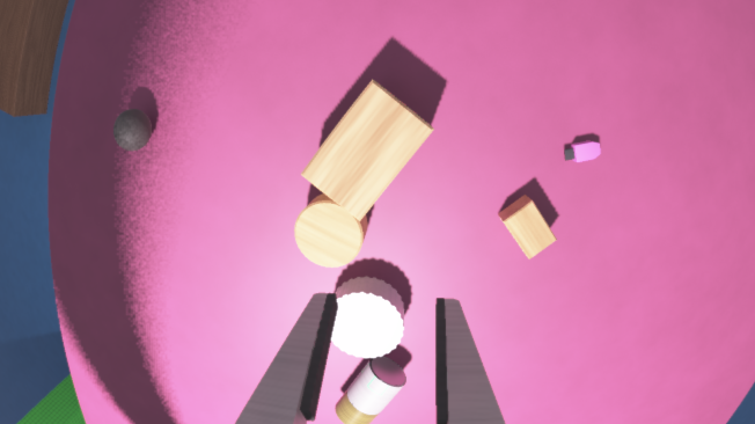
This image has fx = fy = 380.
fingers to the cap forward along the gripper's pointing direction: 92 mm
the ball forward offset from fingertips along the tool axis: 130 mm
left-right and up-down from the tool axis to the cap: 29 mm left, then 130 mm down
